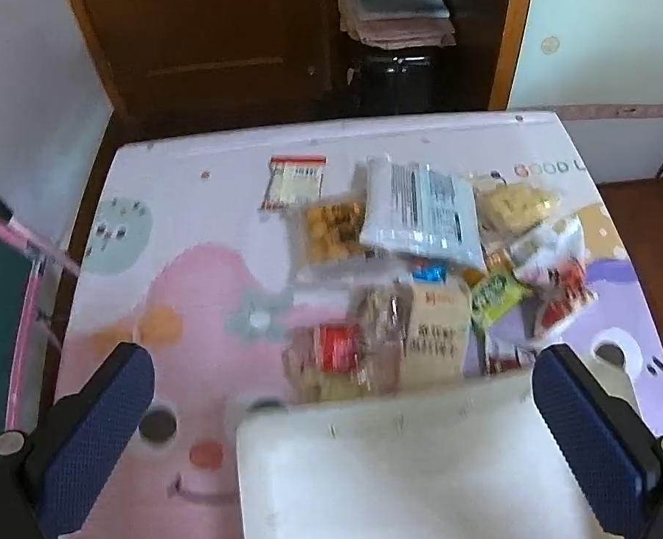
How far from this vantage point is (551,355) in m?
0.100

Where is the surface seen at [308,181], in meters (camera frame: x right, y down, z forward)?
(-0.028, -0.106, 0.540)

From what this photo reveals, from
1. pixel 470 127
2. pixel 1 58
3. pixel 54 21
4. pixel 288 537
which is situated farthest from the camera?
pixel 54 21

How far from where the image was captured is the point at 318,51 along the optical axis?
1.440 metres

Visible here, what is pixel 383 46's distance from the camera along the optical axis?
3.509ft

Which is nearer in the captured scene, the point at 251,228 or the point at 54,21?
the point at 251,228

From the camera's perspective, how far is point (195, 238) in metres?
0.507

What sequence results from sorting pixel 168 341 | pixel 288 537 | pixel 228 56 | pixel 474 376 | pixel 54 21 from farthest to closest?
1. pixel 228 56
2. pixel 54 21
3. pixel 168 341
4. pixel 474 376
5. pixel 288 537

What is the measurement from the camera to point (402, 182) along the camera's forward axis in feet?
1.545

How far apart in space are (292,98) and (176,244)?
1.268m

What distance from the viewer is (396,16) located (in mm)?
1064

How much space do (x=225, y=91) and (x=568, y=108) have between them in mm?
1181

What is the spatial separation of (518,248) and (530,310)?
0.219 ft

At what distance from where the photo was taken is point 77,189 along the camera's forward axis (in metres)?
1.319

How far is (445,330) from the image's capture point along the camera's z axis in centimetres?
40.3

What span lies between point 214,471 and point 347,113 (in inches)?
53.81

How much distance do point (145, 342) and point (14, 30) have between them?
1.088m

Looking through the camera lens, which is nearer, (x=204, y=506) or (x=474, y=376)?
(x=204, y=506)

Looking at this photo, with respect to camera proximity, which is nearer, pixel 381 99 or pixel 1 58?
pixel 1 58

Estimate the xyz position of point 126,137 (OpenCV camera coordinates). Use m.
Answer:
(-0.798, -0.493, 1.575)

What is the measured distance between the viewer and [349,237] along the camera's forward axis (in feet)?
1.467

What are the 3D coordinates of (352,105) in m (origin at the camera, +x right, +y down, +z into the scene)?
(0.065, -0.517, 1.374)

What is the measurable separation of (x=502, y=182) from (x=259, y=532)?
0.460 meters
